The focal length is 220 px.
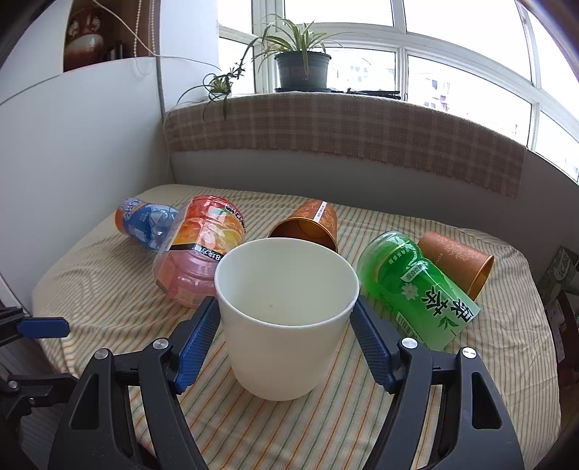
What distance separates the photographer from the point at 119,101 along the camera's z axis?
1.221 feet

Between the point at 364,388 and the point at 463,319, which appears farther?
the point at 364,388

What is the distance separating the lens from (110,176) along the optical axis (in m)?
0.432

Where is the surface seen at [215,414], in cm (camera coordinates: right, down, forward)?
(-5.2, 13.1, 12.4)

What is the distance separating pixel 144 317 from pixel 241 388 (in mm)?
131

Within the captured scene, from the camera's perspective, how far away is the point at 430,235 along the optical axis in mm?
209

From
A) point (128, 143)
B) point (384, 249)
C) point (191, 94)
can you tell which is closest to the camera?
point (384, 249)

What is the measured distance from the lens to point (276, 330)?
0.277 feet

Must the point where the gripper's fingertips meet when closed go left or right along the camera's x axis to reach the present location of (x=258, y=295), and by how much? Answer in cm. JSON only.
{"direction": "left", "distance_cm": 2.0}

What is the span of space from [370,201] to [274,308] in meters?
0.372

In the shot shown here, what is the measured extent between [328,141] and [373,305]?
34.4cm

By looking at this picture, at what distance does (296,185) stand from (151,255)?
0.342 meters

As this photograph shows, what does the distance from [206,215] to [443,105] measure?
1.249m

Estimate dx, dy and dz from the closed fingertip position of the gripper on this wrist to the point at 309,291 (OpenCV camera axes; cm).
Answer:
(1.5, -0.3, 1.6)

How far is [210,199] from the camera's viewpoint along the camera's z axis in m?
0.224

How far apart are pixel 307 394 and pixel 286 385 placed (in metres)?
0.042

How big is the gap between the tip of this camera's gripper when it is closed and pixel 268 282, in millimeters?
23

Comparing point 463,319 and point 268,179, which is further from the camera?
point 268,179

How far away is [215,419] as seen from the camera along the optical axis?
120 mm

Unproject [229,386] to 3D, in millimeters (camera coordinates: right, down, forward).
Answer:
(-44, 115, 145)

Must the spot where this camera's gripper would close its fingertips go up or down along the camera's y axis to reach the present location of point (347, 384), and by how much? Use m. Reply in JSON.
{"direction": "down", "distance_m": 0.076}

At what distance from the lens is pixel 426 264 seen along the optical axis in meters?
0.162

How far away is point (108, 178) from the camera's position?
1.396 feet

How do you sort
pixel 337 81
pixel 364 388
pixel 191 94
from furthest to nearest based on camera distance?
pixel 337 81 → pixel 191 94 → pixel 364 388

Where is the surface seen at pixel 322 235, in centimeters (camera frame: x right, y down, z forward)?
(3.8, -0.6, 22.9)

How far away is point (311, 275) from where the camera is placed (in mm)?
141
